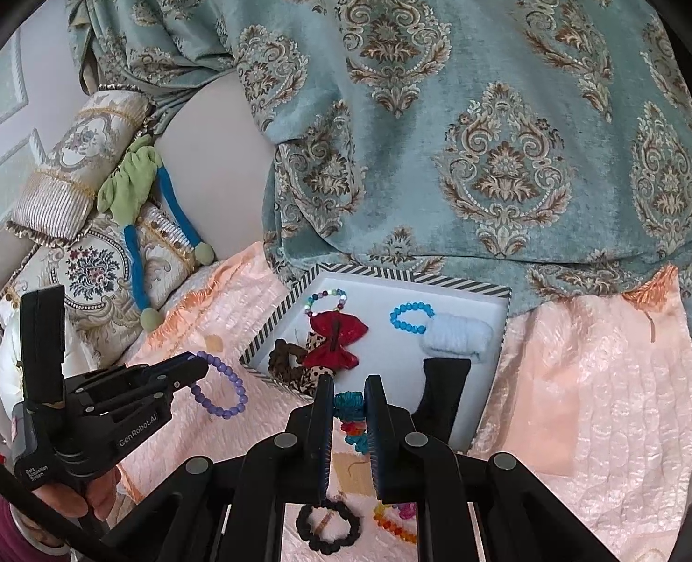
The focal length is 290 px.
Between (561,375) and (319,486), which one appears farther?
(561,375)

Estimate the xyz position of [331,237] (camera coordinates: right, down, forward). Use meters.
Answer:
(-0.027, -0.082, 0.542)

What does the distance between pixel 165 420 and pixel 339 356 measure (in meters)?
0.245

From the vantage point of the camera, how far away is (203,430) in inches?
13.21

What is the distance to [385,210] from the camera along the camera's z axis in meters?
0.478

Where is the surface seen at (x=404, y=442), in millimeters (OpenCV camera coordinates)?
(17, 47, 73)

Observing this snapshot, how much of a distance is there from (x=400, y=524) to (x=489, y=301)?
11.82 inches

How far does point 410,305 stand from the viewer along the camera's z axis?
1.335 feet

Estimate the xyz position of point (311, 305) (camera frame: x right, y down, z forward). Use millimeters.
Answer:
(-58, 40, 482)

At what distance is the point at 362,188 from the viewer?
0.460 m

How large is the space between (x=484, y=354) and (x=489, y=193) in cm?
23.6

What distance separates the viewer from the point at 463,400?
0.278 m

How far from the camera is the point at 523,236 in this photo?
0.367 metres

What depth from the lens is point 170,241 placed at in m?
0.775

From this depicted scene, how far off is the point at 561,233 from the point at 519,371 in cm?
22.3

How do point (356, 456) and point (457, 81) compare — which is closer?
point (356, 456)

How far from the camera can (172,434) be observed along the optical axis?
1.050 feet

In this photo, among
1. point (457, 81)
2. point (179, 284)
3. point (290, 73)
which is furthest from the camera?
point (179, 284)

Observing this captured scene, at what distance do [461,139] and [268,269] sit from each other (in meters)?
0.466

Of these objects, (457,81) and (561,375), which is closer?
(561,375)

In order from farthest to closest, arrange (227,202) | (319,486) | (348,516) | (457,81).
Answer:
(227,202)
(457,81)
(348,516)
(319,486)

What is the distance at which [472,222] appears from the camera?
39.8 cm

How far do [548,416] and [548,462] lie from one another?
54 mm
